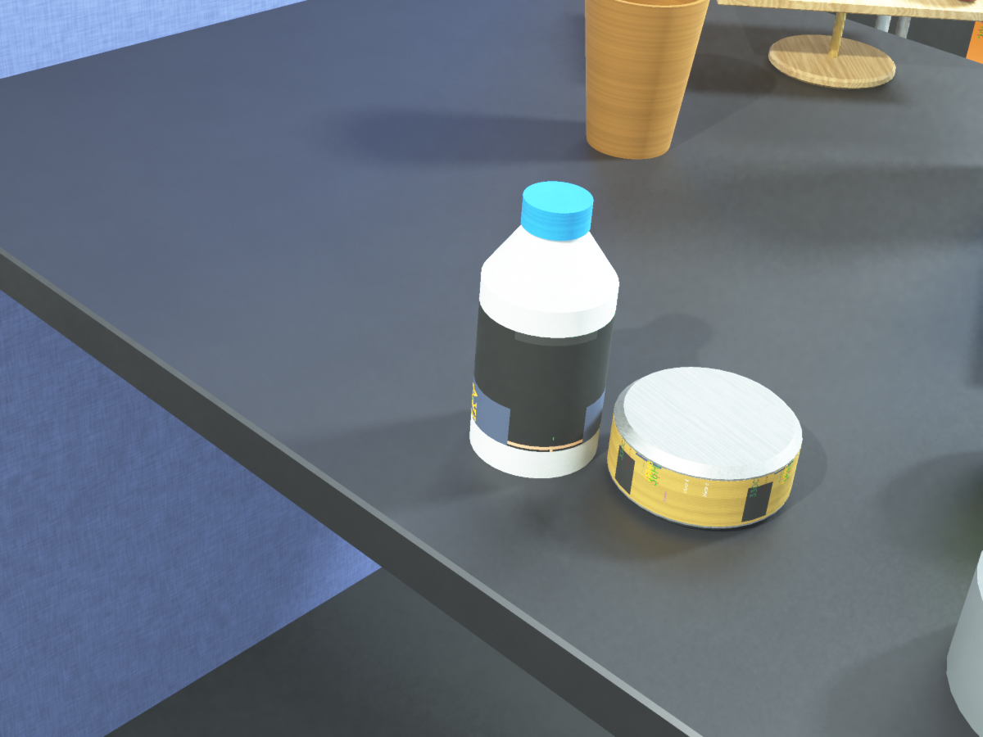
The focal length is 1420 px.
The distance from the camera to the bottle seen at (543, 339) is 0.61m.
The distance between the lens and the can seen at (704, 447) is 0.62m.
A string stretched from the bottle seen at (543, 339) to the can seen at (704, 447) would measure 0.08m.
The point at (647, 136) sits 0.94m from the camera.
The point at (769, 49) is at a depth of 1.12m.
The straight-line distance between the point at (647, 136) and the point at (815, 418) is 0.30m.
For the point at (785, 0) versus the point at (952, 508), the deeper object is the point at (785, 0).
